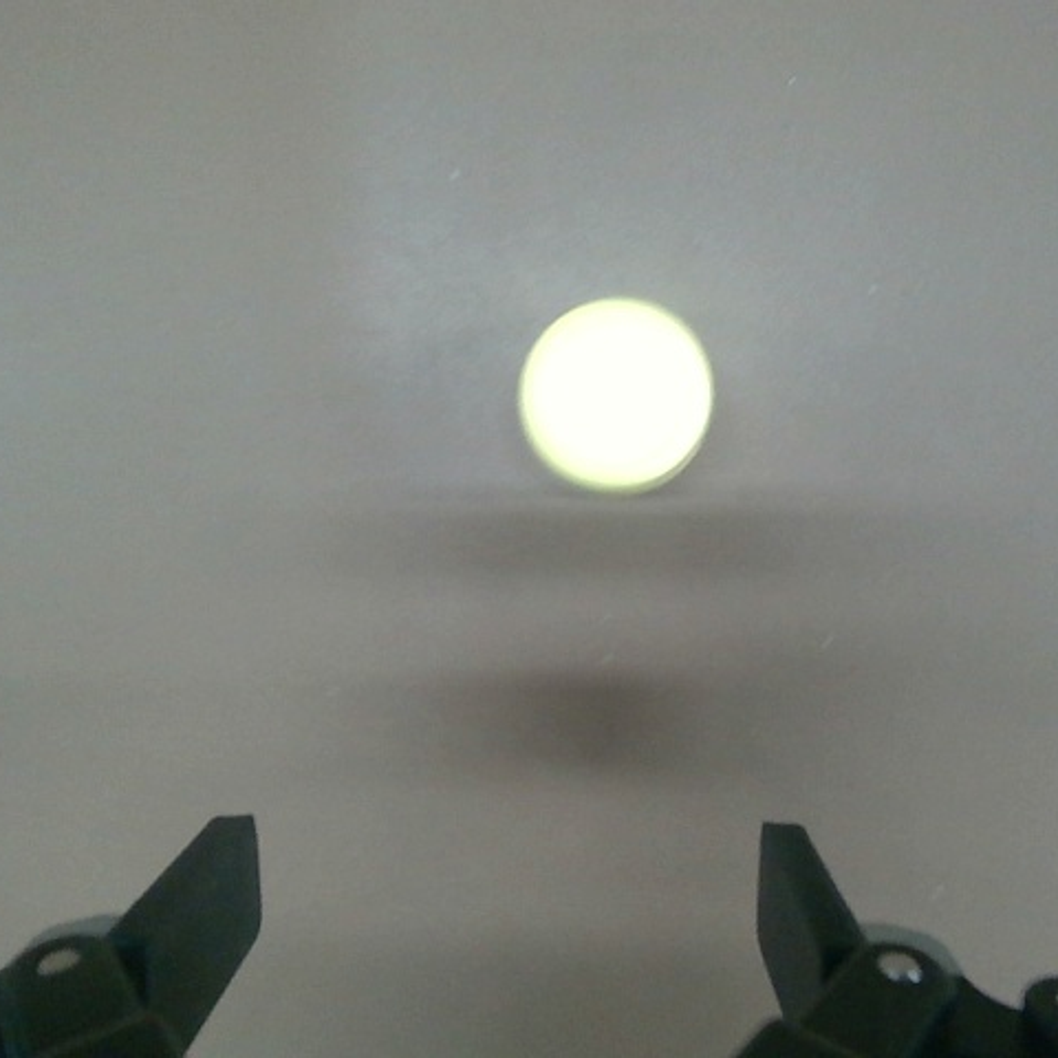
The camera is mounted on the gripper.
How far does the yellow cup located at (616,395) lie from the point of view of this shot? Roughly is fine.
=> I'd say 254 mm.
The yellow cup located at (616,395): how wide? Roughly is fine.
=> Looks like 59 mm.
